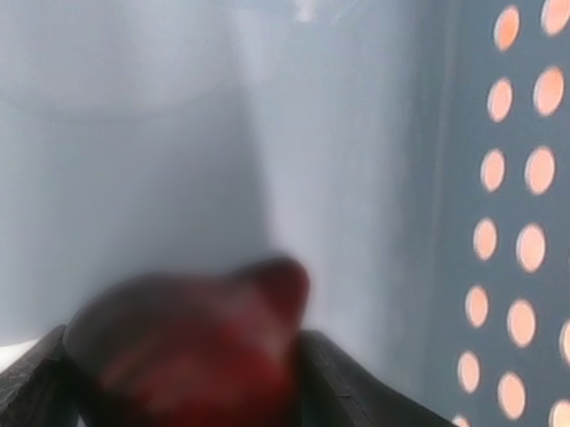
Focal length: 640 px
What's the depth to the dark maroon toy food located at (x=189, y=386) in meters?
0.109

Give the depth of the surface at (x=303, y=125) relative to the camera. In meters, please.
0.154

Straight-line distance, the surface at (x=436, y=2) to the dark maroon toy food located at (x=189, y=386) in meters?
0.104

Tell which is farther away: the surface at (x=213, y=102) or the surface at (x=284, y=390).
surface at (x=213, y=102)

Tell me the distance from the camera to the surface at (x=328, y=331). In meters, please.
0.159

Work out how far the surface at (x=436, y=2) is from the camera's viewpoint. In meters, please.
0.155

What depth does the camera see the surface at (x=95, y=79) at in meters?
0.144

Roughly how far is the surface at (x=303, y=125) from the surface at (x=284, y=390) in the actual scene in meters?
0.065

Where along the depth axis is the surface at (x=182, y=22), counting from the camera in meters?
0.147

